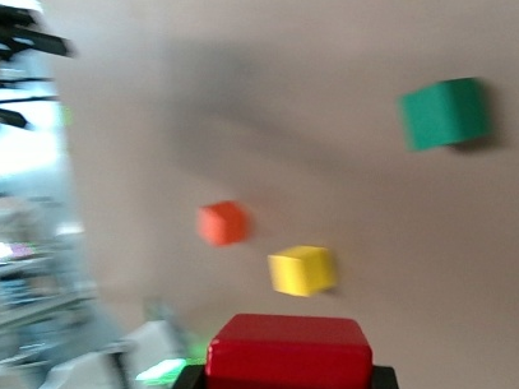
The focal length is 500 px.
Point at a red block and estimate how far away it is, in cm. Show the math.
Position in the image: (221, 221)
Edges: (198, 223), (248, 223)
Size in pixels = 248 - 198 = 50 px
True size: about 7.6 cm
Depth = focal length * true size / size in pixels = 500 * 7.6 / 50 = 76.0 cm
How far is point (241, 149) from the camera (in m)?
0.72
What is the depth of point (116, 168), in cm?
115.1
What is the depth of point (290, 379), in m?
0.15
